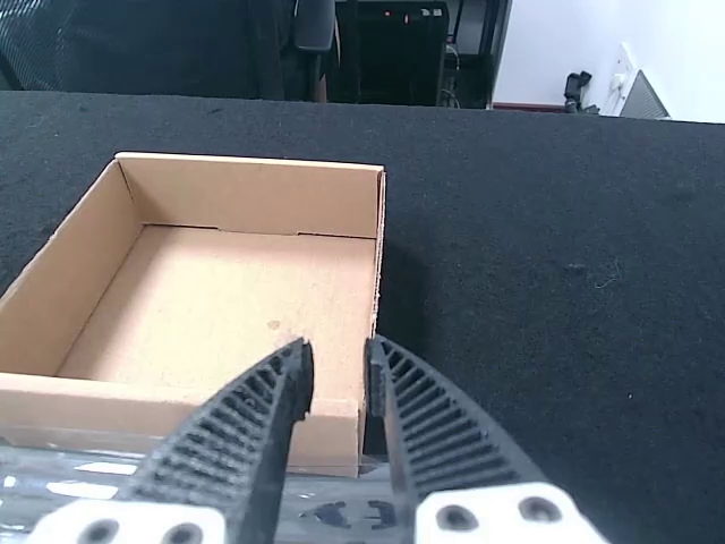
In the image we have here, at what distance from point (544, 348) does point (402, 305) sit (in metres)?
0.075

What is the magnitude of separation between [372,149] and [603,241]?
0.561 feet

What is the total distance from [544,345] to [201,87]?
2.214 feet

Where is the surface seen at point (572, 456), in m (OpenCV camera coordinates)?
(0.091, 0.079, 0.215)

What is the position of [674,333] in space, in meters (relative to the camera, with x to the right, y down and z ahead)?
(0.158, 0.033, 0.256)

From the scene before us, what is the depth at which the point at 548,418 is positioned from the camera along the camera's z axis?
22.9cm

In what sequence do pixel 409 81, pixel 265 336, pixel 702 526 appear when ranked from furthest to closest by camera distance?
pixel 409 81 > pixel 265 336 > pixel 702 526

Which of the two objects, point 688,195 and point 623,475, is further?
point 688,195

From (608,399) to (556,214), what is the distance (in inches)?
5.12

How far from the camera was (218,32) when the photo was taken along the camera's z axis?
0.715 m

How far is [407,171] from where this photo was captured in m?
0.362

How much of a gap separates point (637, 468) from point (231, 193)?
25.1cm

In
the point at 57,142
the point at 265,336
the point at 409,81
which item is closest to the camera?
the point at 265,336

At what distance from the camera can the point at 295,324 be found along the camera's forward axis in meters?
0.280

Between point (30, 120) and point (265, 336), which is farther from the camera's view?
point (30, 120)

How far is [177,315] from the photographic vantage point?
0.287 meters

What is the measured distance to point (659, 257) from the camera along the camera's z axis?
11.48 inches

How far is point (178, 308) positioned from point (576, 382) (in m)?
0.211

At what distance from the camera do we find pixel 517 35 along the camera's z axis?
1538 millimetres

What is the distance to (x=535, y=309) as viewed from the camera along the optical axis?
0.898 ft

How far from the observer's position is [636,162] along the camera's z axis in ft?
1.176

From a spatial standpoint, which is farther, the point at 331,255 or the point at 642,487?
the point at 331,255

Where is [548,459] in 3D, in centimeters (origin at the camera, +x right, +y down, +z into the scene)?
(8.1, 8.0, 21.5)
